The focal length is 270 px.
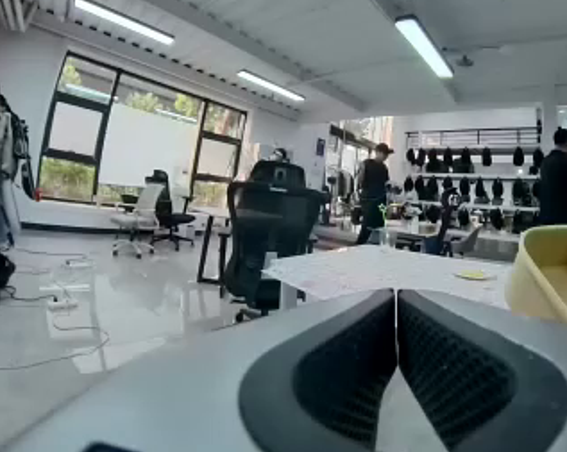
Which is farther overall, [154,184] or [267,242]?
[154,184]

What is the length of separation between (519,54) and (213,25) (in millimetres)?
3923

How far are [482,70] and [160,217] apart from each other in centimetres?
526.0

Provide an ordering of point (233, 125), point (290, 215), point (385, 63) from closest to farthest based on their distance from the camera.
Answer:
point (290, 215) → point (385, 63) → point (233, 125)

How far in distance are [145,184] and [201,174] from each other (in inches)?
53.84

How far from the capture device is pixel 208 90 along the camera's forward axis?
5125 mm

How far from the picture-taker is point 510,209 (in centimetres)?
265.2

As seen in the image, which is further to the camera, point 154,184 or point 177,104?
point 177,104

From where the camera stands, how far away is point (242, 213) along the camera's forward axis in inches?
63.53

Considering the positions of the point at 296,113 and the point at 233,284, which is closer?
the point at 233,284

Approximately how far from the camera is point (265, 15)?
8.724 ft

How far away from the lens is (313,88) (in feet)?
13.976

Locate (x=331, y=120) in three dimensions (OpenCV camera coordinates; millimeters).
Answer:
(874, -2095, 5124)

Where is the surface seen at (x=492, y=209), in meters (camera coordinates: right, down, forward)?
(2.667, -0.090, 2.818)

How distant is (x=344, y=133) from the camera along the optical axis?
518.4cm

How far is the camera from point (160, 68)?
4.424 meters

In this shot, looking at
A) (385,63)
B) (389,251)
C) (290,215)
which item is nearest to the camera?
(389,251)

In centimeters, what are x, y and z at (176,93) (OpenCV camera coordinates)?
(-214.9, -231.3, 491.2)

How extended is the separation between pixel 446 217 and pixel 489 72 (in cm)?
271.1

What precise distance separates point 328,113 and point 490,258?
414.8 cm

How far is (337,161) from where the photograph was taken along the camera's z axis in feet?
17.917

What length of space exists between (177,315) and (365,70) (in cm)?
385.4

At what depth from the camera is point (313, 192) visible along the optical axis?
158.5 cm
